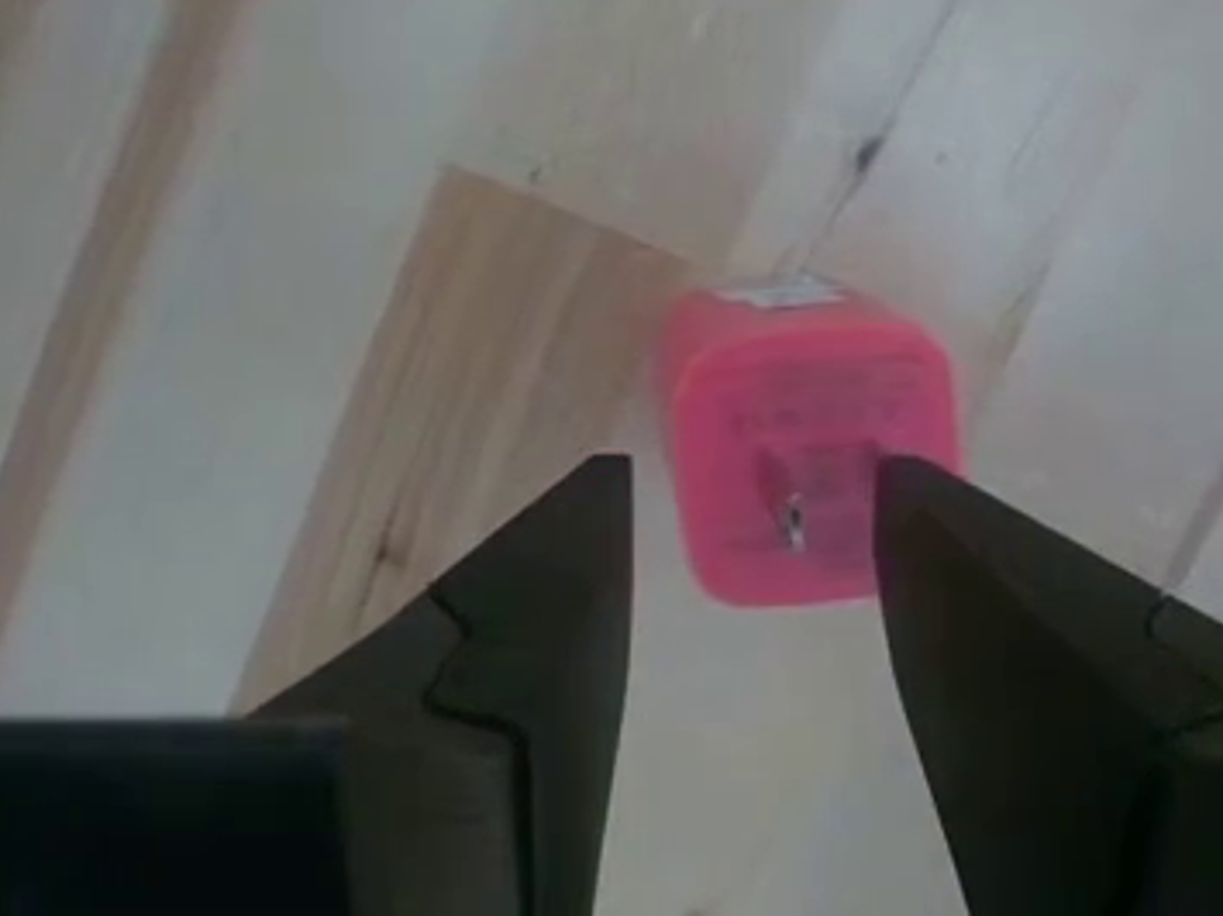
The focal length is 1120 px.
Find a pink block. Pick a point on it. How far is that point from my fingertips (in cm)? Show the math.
Where the fingertips would meet: at (762, 493), depth ≈ 10.9 cm
Pink block: at (804, 377), depth ≈ 13.0 cm
Forward = object depth - fingertip depth = 13.0 - 10.9 = 2.1 cm
Right of the fingertips ≈ 0.7 cm
Down from the fingertips ≈ -1.0 cm
Total distance = √(forward² + right² + down²) = √(2.1² + 0.7² + (-1.0)²) = 2.4 cm
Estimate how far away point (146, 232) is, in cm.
16.5
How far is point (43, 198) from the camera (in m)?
0.16
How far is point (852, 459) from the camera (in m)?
0.13
